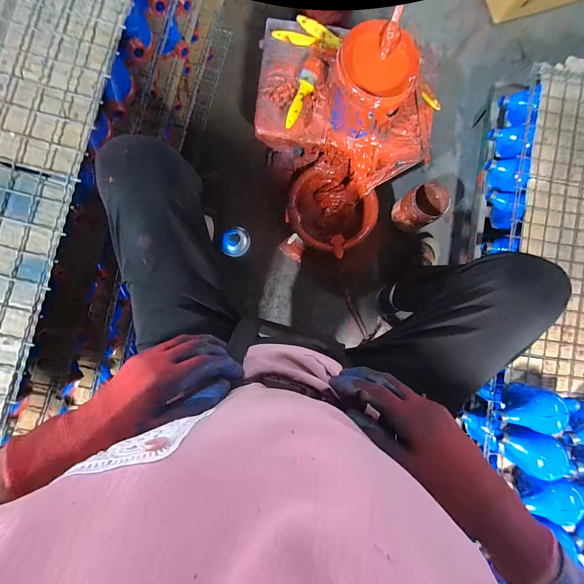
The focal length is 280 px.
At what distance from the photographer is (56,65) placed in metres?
0.378

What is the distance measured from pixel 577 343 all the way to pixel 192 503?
2.740ft

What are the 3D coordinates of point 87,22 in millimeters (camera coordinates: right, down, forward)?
(-275, -364, 380)

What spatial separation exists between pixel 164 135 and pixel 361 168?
44.4 centimetres

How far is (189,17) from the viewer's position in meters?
0.589

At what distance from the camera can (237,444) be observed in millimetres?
187

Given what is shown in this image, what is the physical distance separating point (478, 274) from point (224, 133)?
740mm

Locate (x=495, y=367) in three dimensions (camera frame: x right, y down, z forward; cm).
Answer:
(25.2, 9.4, 35.0)

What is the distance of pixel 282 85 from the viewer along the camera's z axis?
1.981ft

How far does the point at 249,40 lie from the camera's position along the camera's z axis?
2.651 feet

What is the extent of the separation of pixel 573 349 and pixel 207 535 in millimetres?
821

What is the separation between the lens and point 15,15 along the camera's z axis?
379mm

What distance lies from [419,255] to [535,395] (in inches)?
15.12

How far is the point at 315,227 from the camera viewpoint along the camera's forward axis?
30.42 inches

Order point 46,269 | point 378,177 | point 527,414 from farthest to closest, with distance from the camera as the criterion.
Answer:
point 378,177 → point 527,414 → point 46,269

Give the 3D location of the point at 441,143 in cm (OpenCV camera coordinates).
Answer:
(44.1, -43.8, 83.0)

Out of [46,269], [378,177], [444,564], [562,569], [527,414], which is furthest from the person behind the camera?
[378,177]

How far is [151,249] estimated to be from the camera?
12.53 inches

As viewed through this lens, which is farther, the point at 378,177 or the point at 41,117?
the point at 378,177

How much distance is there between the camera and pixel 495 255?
1.249ft

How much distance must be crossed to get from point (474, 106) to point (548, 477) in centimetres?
94.3

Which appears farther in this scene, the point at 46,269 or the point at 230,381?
the point at 46,269

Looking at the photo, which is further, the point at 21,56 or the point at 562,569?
the point at 21,56
